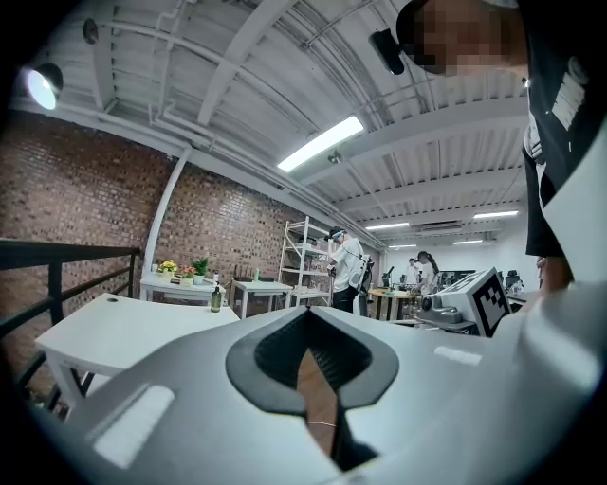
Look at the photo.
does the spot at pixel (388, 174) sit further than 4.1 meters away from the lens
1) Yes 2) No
2
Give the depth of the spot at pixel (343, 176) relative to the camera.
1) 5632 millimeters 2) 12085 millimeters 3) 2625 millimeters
3
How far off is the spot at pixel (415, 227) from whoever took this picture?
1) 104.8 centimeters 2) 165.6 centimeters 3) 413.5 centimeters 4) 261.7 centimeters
3
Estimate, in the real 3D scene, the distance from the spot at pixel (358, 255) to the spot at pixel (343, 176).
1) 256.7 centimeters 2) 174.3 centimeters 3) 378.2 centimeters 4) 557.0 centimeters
2
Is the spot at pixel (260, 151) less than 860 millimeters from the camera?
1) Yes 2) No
2
